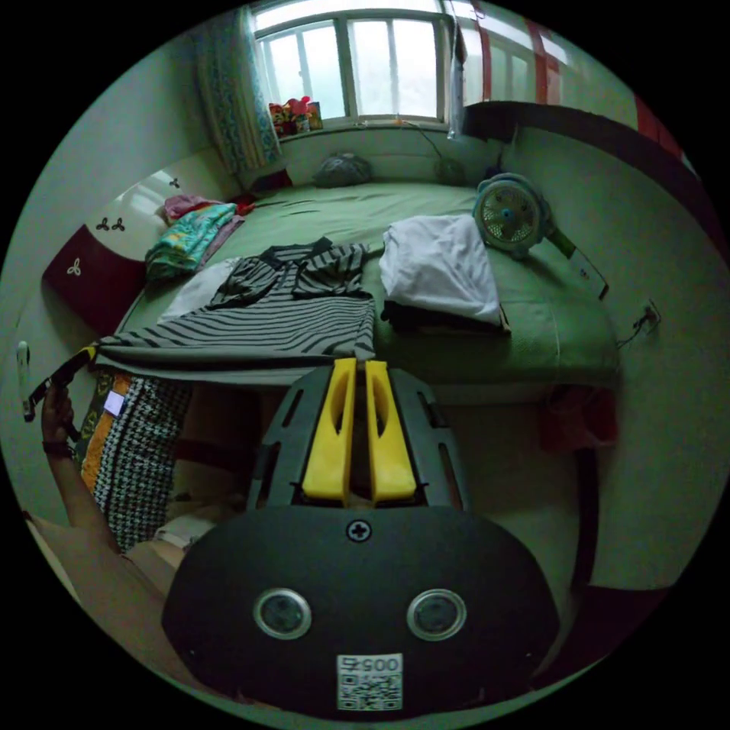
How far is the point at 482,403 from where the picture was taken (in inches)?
33.13

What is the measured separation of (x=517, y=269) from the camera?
579mm

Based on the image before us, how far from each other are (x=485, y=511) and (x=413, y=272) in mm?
870

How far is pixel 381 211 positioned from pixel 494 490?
4.347 feet

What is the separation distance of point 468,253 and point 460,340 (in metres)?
0.214

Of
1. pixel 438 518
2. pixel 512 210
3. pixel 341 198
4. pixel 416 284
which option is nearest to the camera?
pixel 438 518

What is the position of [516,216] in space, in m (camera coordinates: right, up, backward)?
(0.524, 0.518, -0.527)

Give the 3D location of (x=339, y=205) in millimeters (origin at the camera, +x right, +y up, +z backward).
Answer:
(-136, 845, -957)

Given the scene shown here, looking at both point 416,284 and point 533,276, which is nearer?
point 416,284

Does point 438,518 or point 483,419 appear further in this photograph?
point 483,419

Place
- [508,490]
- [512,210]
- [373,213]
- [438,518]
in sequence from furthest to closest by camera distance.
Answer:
[373,213]
[508,490]
[512,210]
[438,518]

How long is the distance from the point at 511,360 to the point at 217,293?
2.969ft

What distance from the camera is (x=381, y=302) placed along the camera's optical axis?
0.529 meters

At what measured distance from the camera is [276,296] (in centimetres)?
57.4

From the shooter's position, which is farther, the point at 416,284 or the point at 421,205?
the point at 421,205

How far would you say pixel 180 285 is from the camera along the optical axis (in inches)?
28.04

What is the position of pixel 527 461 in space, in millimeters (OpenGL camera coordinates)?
(700, -411, -708)

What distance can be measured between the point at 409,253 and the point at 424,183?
1.344m

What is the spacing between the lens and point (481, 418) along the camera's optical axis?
83.5cm

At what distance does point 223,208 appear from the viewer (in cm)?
84.4

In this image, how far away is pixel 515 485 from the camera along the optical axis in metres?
0.669

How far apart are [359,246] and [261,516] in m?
0.733

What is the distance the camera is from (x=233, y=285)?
607 mm
